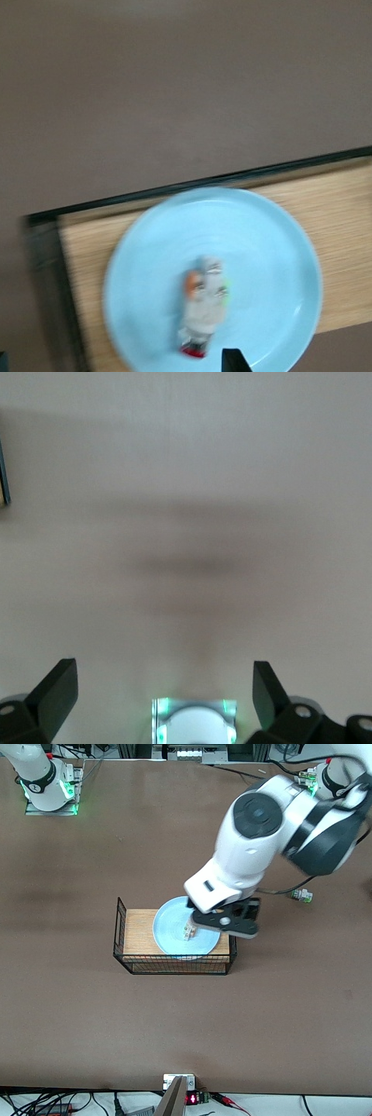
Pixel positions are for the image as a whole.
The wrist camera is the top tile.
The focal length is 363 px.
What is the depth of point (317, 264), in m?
0.313
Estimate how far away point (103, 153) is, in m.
0.463
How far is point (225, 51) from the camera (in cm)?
46.8
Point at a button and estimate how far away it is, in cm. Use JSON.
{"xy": [202, 306], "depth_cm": 31.9}
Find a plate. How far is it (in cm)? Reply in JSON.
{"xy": [258, 275], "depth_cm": 32.1}
